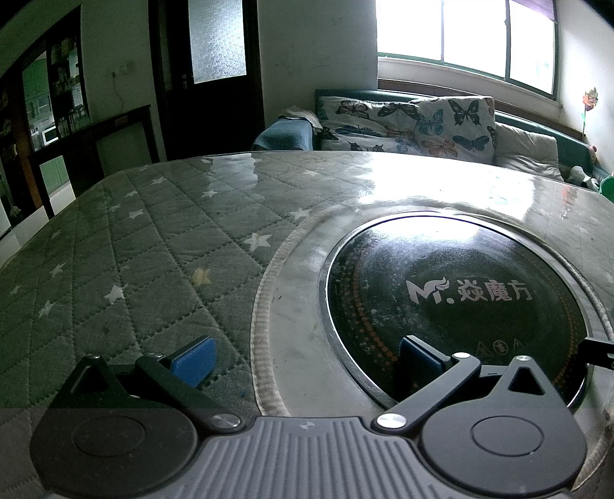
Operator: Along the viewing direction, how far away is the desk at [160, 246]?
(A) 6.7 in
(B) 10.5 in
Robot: B
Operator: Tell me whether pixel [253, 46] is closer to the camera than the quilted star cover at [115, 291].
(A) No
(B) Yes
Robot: A
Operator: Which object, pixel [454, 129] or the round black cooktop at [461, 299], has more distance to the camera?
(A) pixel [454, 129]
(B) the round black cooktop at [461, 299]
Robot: A
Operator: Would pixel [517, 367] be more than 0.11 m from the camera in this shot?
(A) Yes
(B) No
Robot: B
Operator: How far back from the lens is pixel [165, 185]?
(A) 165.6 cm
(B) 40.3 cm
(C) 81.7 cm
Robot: B
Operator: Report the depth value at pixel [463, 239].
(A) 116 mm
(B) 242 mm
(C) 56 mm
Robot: B
